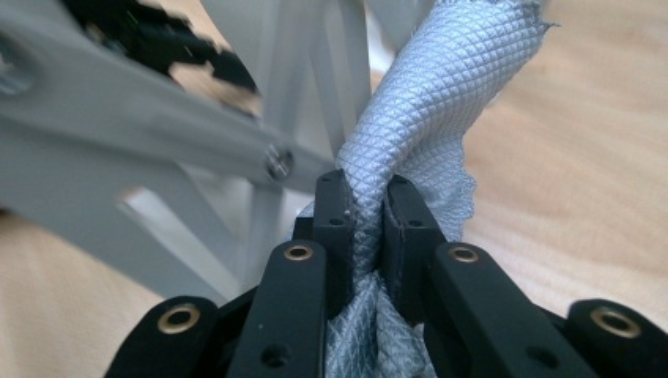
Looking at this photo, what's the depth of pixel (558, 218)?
Approx. 17.5cm

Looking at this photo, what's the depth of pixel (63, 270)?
Approx. 19.8cm

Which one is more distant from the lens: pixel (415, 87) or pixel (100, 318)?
Pixel (100, 318)

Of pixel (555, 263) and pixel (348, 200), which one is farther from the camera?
Pixel (555, 263)

